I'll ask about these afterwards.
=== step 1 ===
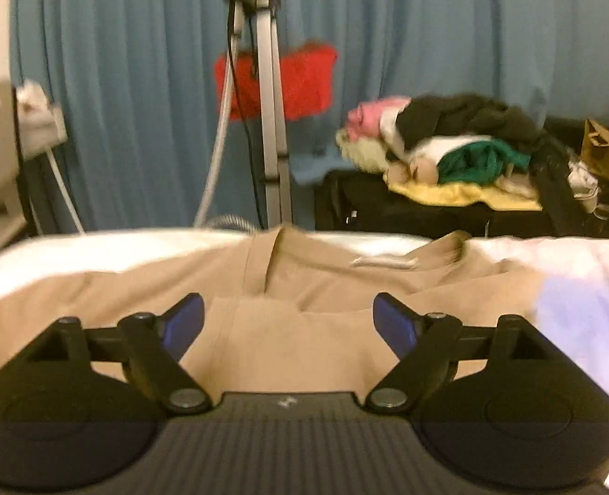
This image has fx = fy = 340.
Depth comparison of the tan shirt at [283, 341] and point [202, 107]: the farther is point [202, 107].
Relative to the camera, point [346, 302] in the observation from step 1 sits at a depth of 268 millimetres.
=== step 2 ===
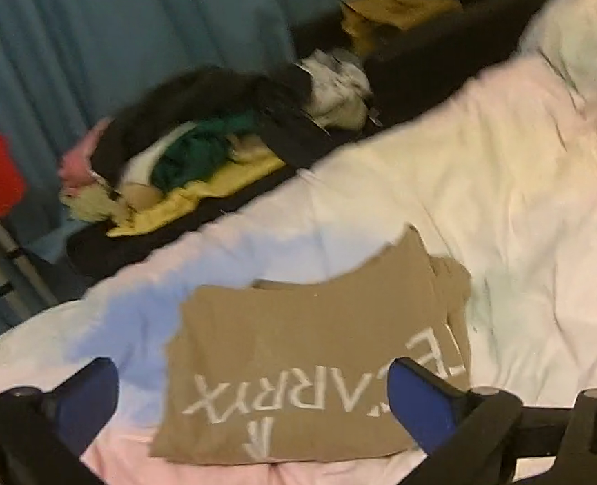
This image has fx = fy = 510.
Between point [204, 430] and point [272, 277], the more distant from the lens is point [272, 277].
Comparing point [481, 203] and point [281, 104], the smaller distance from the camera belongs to point [481, 203].
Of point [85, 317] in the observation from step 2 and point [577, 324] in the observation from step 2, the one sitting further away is point [85, 317] in the observation from step 2.
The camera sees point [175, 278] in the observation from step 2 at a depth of 618 millimetres.
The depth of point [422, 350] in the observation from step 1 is 78 millimetres.
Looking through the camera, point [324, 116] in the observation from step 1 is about 1127 millimetres away.
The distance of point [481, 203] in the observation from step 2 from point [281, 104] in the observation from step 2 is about 784 millimetres.
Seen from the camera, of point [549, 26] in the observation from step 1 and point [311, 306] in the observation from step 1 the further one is point [549, 26] in the observation from step 1.
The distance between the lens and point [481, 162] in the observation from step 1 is 811 millimetres.
